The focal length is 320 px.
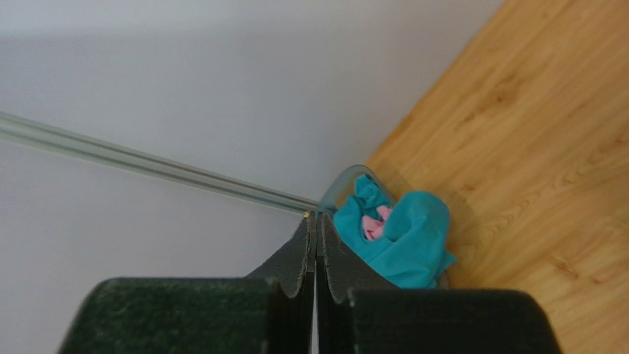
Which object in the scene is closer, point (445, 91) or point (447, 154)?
point (447, 154)

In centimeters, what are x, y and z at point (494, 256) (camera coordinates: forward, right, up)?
(47.7, 26.4, -11.6)

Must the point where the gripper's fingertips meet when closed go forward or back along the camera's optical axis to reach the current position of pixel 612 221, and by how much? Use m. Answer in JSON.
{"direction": "forward", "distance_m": 0.230}

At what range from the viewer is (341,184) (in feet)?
2.32

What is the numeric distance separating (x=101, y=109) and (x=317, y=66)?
386 mm

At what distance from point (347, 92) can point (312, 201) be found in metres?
0.31

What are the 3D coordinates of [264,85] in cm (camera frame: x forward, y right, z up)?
(58.7, -10.0, 17.4)

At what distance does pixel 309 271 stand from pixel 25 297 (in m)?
0.57

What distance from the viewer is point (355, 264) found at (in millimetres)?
85

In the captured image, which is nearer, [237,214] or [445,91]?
[445,91]

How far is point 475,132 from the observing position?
0.56m

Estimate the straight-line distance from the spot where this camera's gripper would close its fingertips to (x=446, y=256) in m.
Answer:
0.37

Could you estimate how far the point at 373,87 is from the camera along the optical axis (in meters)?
0.65

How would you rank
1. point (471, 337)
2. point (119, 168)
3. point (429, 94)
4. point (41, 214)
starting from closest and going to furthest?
point (471, 337) < point (41, 214) < point (119, 168) < point (429, 94)

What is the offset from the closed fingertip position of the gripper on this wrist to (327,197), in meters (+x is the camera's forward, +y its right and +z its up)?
(0.585, 0.019, -0.022)

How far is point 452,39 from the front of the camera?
0.61 meters

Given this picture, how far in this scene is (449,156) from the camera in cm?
59.0

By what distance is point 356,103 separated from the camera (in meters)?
0.66

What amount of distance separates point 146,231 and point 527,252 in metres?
0.62

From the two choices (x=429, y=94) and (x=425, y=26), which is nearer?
(x=425, y=26)

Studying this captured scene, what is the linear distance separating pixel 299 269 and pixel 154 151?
64.1 cm

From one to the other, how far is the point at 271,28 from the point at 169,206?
38.9cm

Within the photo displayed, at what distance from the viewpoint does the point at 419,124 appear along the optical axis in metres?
0.67

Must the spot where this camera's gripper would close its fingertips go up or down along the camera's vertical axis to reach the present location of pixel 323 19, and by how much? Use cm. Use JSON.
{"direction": "up", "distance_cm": 28.7}

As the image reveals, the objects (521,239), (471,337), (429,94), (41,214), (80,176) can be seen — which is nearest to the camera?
(471,337)

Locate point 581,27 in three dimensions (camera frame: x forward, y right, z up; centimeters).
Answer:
(46.2, 38.4, 22.4)

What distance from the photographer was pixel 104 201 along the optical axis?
56.9cm
